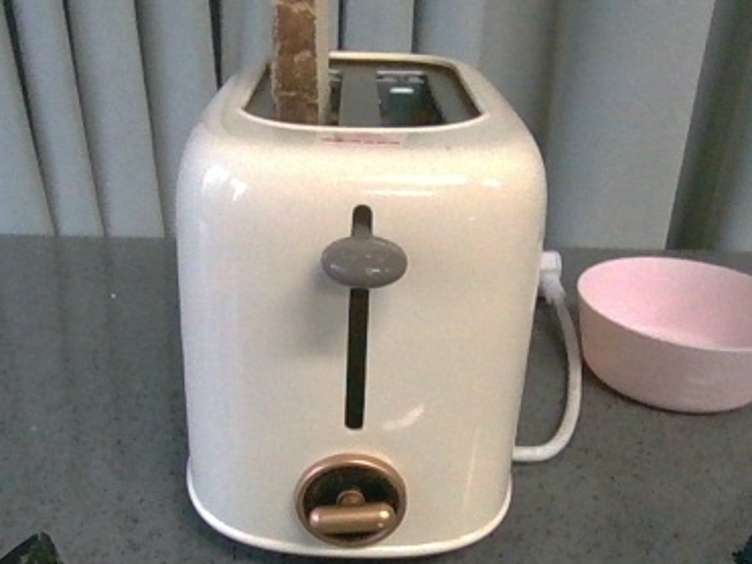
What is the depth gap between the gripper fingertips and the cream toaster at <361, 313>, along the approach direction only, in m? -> 0.150 metres.
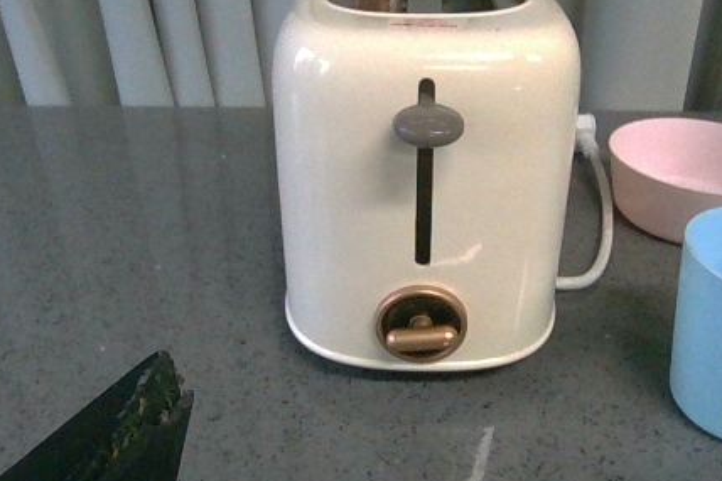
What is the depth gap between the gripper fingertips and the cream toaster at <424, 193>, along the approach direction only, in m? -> 0.151 metres.
